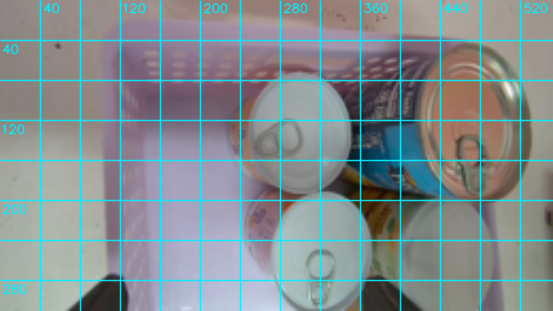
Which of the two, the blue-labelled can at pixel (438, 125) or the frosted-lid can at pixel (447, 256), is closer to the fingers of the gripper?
blue-labelled can
